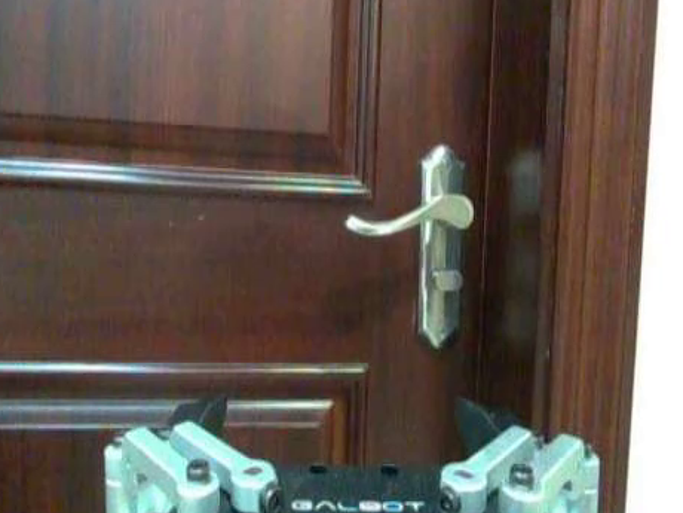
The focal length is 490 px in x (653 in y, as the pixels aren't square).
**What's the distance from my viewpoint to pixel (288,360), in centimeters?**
47.2 centimeters

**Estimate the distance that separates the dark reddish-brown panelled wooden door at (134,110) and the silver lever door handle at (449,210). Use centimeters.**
29.6 centimeters

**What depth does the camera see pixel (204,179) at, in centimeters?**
44.8 centimeters

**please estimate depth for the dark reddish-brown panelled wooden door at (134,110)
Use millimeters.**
434 millimeters

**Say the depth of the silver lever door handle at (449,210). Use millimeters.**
445 millimeters

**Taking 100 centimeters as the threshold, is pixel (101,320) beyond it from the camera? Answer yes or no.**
no

